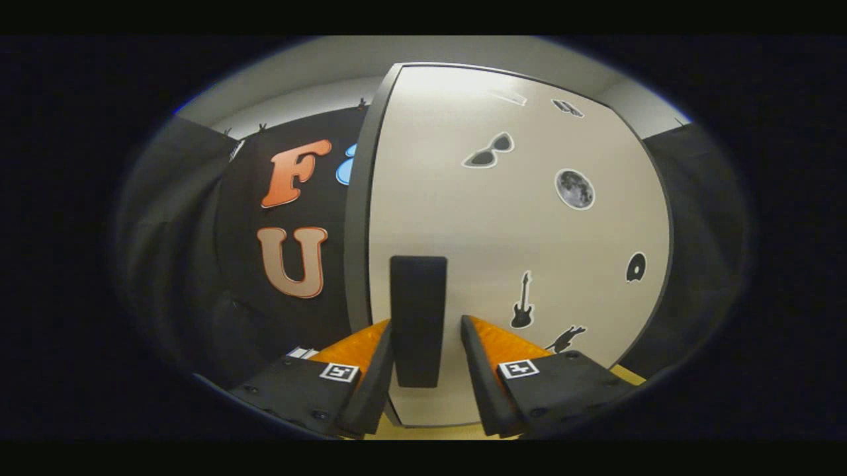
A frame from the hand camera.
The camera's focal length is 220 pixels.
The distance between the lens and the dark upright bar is 11 cm.
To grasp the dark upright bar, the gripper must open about 3 cm.
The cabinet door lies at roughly 14 cm from the camera.
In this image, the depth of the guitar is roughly 14 cm.
